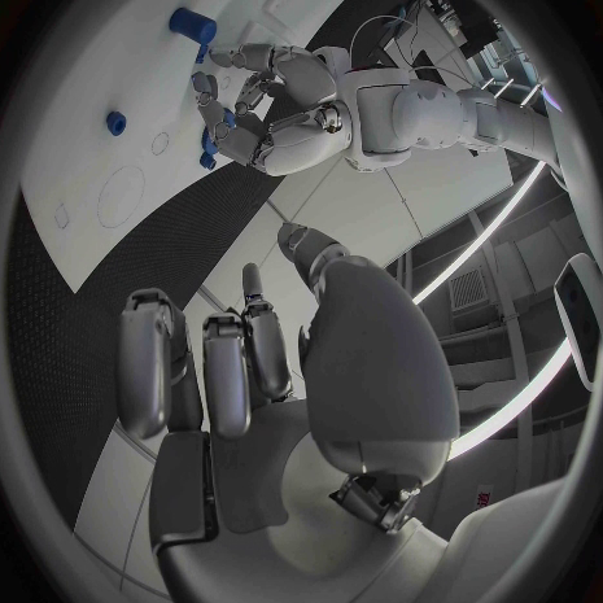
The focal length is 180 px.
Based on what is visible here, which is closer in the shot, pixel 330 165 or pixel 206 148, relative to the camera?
pixel 206 148

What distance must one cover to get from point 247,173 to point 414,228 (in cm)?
148.5

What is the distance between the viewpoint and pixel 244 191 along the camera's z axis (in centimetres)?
53.7

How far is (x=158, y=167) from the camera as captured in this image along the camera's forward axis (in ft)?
0.46

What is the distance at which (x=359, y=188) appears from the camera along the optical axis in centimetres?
133.7

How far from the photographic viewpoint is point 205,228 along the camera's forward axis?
0.43m

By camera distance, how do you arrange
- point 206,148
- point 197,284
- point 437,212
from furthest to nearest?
point 437,212
point 197,284
point 206,148

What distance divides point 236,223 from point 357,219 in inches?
42.89

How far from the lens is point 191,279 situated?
0.58 meters

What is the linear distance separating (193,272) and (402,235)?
158.5 centimetres

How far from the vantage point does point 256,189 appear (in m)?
0.65

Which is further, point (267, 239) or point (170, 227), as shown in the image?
point (267, 239)

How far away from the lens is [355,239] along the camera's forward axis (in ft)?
4.90

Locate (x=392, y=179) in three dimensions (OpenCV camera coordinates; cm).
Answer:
(77.4, -82.9, 124.3)

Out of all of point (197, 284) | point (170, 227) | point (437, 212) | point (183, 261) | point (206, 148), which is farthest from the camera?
point (437, 212)

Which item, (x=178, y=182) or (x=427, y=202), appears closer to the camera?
(x=178, y=182)

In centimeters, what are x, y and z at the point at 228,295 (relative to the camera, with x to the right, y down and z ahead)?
(-59.1, -4.2, 136.0)

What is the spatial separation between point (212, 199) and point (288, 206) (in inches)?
47.66

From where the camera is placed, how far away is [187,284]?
22.41 inches

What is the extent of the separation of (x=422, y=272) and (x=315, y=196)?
2.65 metres

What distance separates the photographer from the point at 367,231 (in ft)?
4.74

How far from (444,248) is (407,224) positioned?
187.7 centimetres

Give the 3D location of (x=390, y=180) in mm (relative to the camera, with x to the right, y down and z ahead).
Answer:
(759, -815, 1242)
